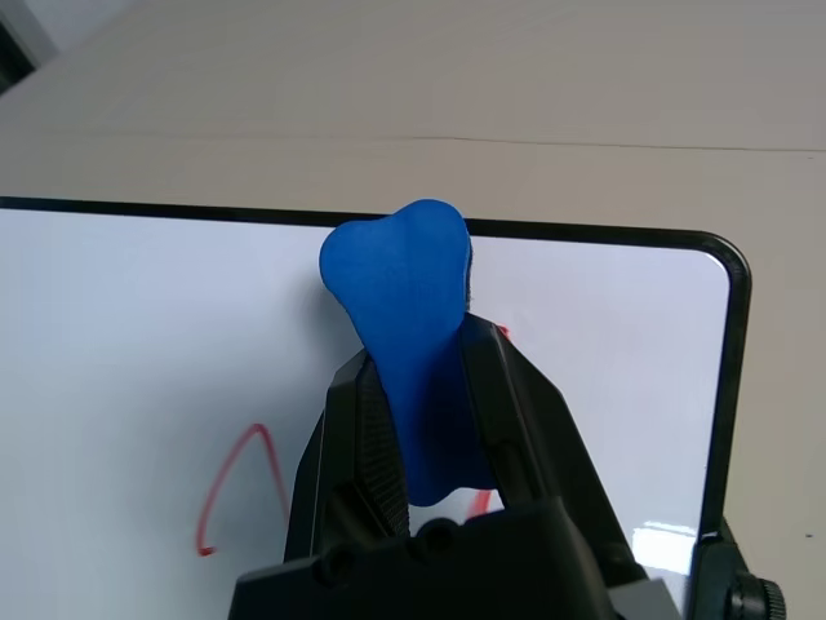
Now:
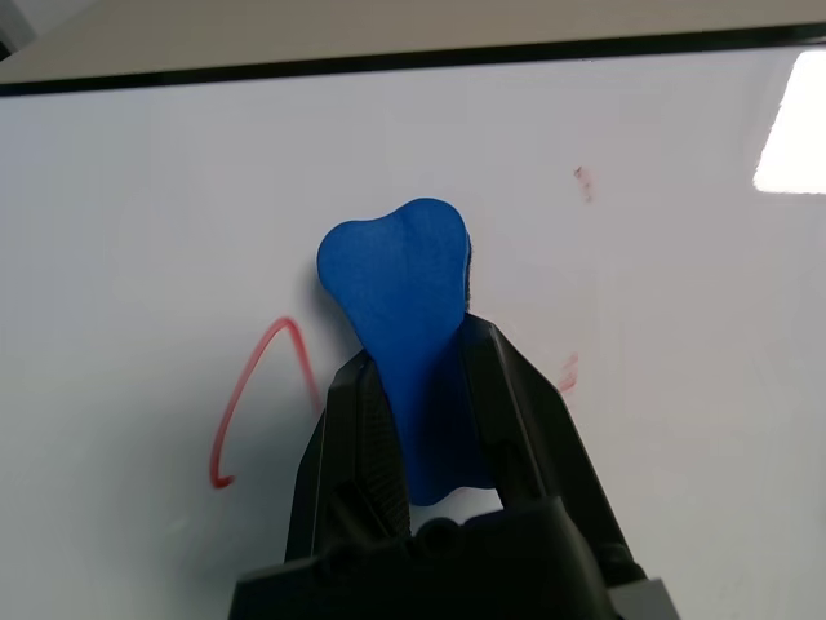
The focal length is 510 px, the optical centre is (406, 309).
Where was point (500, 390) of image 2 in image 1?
on the gripper
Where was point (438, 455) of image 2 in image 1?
moved
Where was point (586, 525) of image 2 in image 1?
on the gripper
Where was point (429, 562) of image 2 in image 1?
on the gripper
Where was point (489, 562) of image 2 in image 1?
on the gripper
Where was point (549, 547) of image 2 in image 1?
on the gripper
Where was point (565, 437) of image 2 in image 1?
on the gripper
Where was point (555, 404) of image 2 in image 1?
on the gripper
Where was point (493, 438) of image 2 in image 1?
on the gripper
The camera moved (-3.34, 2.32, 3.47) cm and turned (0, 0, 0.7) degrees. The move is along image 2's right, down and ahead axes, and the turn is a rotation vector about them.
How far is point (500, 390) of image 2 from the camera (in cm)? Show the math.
Match in image 1: it moves with the camera, so can't triangulate
Depth ≈ 9.2 cm
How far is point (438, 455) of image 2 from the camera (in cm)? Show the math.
Match in image 1: it moved, so can't triangulate
Depth ≈ 12.6 cm
